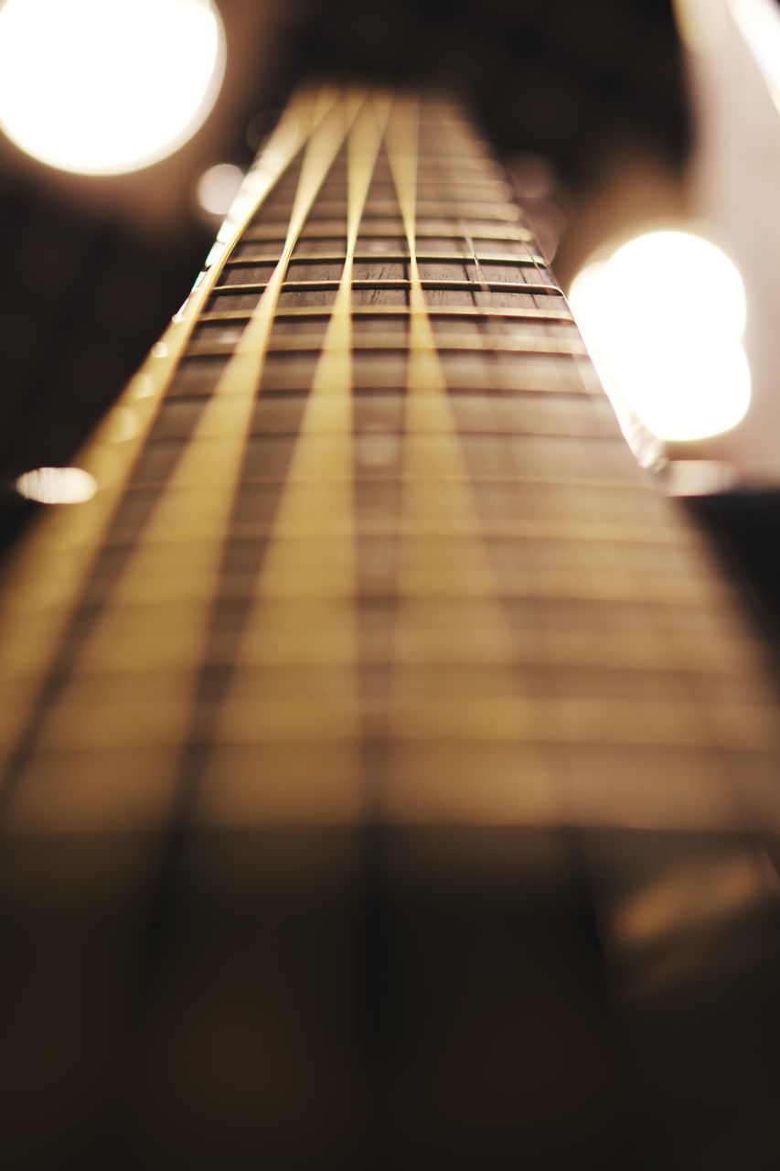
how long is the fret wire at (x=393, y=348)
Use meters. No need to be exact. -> 0.05 m
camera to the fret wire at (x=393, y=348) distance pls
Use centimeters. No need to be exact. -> 13 cm
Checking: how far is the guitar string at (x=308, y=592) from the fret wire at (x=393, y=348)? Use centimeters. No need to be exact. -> 4 cm
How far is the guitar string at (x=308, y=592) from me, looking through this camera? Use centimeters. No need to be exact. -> 11 cm
